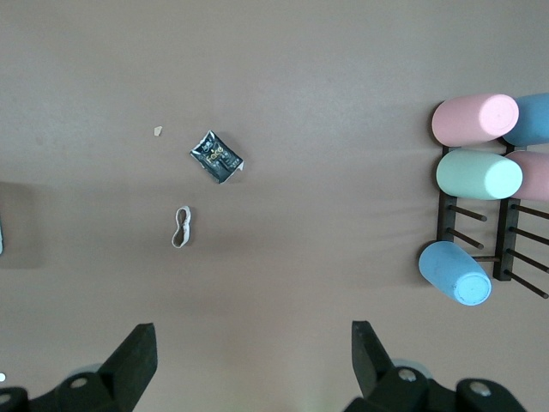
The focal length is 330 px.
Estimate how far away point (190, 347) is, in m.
0.638
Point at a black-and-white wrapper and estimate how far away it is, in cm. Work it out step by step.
Location: (215, 155)
Endpoints: (200, 142), (232, 173)
Size in pixels = √((232 − 200)² + (173 − 142)²) = 45 px
Actual size ≈ 7.2 cm
Depth = focal length × actual size ÷ size in pixels = 330 × 7.2 ÷ 45 = 52.8 cm
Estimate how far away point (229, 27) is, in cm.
52.1
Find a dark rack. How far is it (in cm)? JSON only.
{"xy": [504, 240], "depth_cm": 56.8}
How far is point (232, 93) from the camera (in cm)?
54.2
